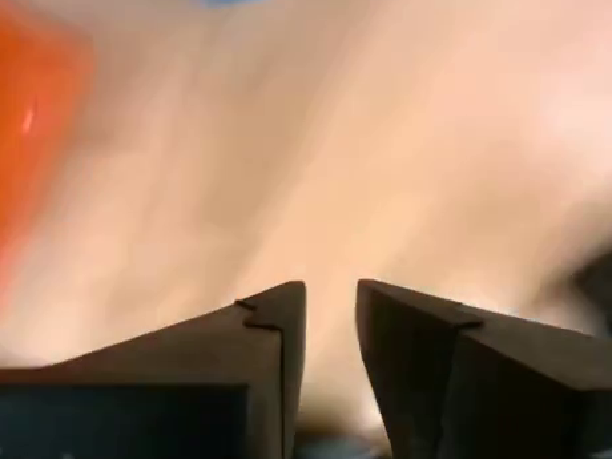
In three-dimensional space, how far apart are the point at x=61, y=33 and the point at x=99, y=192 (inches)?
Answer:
3.3
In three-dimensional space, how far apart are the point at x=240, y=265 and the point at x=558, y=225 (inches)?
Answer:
10.1
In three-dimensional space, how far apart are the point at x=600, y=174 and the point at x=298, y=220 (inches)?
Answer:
9.5
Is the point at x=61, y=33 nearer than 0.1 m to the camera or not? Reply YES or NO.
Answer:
NO
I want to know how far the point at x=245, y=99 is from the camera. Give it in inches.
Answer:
9.6
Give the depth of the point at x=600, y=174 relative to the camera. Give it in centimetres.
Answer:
34.1
